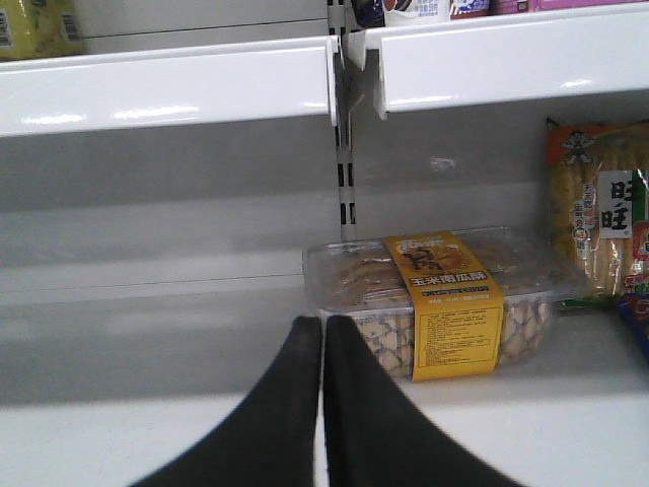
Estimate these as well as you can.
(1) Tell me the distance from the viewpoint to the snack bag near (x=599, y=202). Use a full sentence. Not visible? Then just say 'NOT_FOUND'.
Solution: The snack bag near (x=599, y=202) appears at a camera distance of 54.4 cm.
